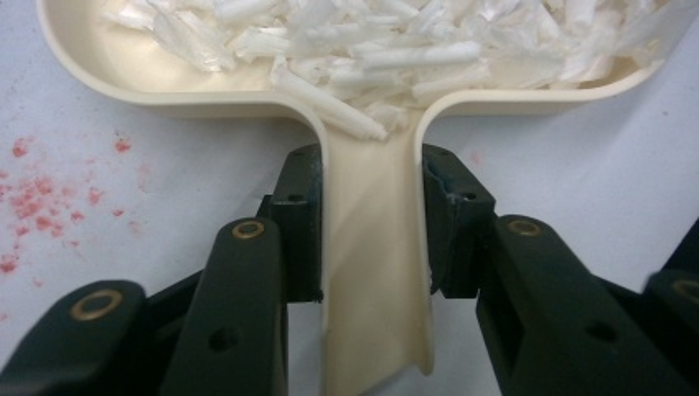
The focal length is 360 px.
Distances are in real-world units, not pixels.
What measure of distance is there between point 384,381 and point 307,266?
0.150 ft

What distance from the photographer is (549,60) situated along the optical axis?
9.8 centimetres

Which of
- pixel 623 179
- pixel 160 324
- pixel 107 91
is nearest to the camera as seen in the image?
pixel 160 324

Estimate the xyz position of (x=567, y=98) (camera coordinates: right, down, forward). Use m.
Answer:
(0.055, -0.025, 0.089)

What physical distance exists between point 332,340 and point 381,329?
14 millimetres

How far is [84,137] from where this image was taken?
11.5 centimetres

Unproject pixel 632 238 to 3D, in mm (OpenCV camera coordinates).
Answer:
(90, 13, 113)

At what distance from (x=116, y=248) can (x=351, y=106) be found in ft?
0.28

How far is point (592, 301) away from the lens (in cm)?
5.2

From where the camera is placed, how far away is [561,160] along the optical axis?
114 millimetres

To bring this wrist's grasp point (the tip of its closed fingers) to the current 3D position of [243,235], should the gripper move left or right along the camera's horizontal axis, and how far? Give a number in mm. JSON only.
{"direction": "left", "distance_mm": 25}

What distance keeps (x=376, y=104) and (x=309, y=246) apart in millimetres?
47

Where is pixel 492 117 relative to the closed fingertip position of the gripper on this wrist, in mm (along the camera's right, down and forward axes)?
(41, -21, 8)

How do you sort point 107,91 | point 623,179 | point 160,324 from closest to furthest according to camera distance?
point 160,324 < point 107,91 < point 623,179

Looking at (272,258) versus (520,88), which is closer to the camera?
(272,258)

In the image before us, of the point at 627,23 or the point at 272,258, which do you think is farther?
the point at 627,23

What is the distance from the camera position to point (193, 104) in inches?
3.47

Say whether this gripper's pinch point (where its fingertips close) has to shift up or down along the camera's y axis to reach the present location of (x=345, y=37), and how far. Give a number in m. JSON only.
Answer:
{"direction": "up", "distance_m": 0.039}

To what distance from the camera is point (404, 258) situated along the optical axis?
0.10 meters

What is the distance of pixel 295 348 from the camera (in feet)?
0.36

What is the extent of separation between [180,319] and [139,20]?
90mm

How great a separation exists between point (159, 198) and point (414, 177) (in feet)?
0.26

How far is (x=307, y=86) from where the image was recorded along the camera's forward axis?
0.316 feet

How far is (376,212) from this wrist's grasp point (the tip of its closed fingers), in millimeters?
12

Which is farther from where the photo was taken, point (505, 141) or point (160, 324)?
point (505, 141)

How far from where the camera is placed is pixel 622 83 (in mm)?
90

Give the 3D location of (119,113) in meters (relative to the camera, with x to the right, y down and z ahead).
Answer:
(-0.075, -0.028, 0.115)
